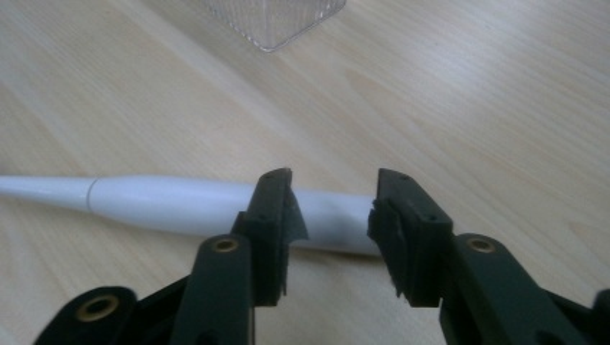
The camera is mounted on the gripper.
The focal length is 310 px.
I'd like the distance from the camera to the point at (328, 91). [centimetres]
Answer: 18.6 cm
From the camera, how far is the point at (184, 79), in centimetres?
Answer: 18.6 cm
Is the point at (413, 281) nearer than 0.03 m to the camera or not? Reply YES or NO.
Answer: NO
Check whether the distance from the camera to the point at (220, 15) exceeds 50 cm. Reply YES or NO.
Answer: NO
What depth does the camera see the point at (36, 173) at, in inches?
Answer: 6.2 in
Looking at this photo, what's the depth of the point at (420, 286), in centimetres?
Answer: 7.4 cm
